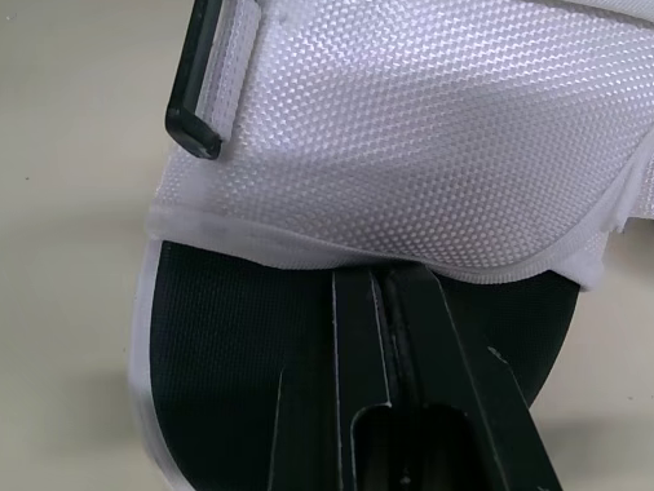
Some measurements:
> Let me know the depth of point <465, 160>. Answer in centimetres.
8.6 cm, roughly.
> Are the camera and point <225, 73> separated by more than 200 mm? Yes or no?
no
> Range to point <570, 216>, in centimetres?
9.4 cm, roughly.
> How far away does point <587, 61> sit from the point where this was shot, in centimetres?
Looks like 8.9 cm.
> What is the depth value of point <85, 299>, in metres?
About 0.103 m.
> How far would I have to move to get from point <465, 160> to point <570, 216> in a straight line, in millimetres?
I get 25 mm.
